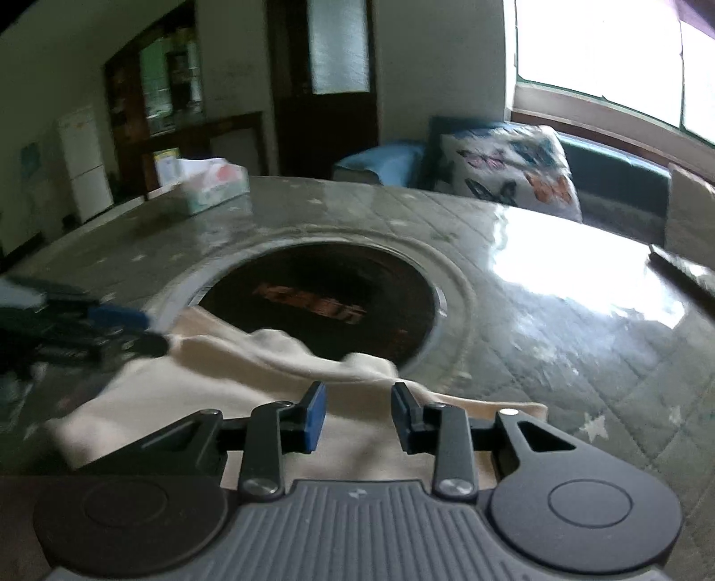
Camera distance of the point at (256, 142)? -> 231.1 centimeters.
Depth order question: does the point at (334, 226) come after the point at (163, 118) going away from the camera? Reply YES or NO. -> NO.
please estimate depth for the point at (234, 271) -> 35.0 centimeters.
